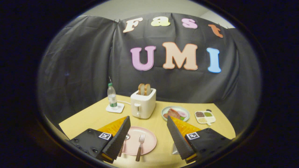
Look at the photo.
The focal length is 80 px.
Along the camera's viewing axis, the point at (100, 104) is 0.577 metres out.
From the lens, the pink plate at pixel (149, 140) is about 0.278 metres away.
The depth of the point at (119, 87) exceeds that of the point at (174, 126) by 0.889 metres.
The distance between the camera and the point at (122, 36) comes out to 0.770 metres.
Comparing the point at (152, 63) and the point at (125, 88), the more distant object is the point at (125, 88).
